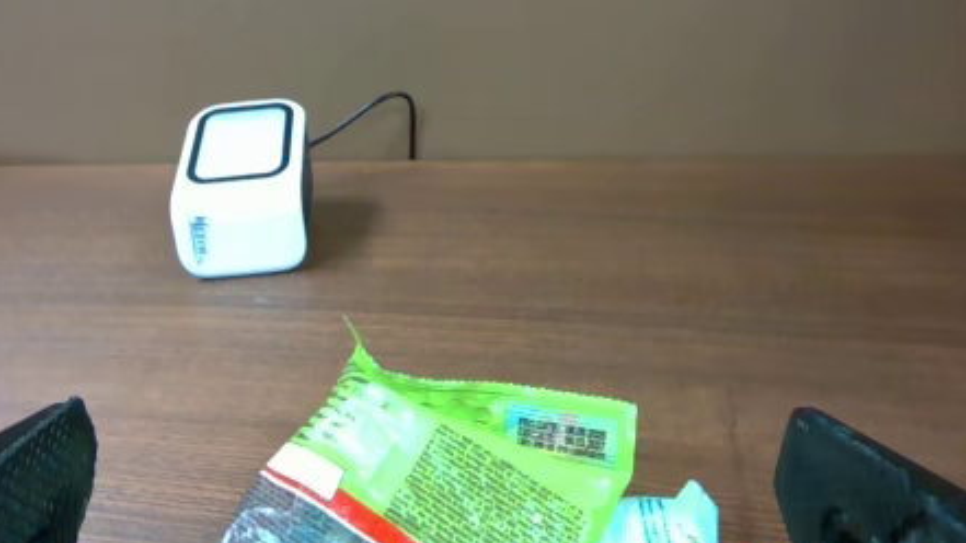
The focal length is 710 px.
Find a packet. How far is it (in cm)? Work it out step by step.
Location: (439, 476)
Endpoints: (277, 454), (634, 454)
Apparent span = 634 − 277 = 357 px
Actual span ≈ 13.2 cm
Depth = focal length × actual span / apparent span = 710 × 13.2 / 357 = 26.3 cm
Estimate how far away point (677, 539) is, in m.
0.24
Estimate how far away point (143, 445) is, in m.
0.36
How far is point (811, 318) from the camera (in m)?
0.41
